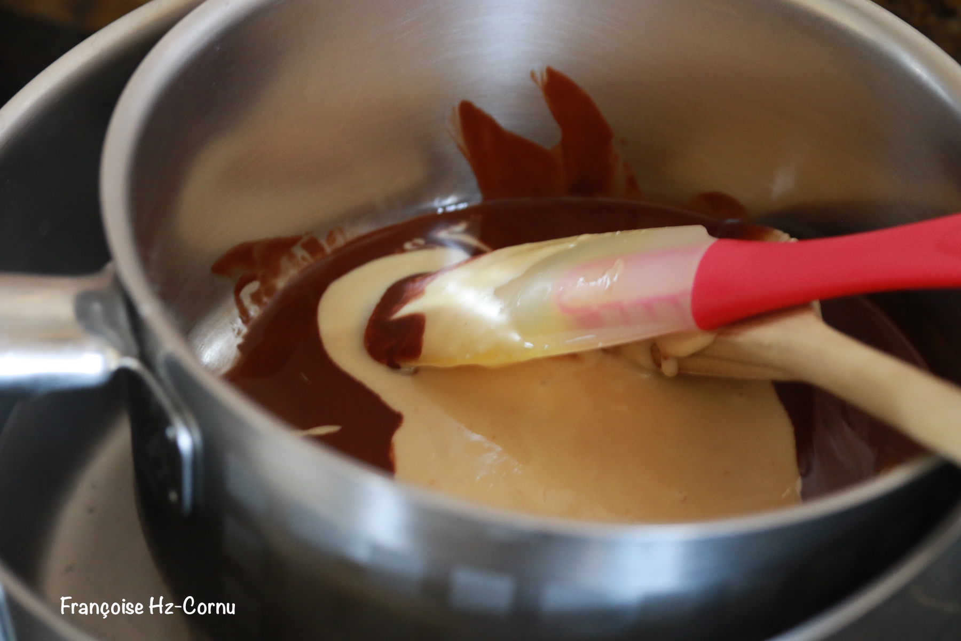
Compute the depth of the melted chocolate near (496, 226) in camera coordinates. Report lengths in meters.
That's 0.289 meters.
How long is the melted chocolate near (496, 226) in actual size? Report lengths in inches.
It measures roughly 5.5 inches.
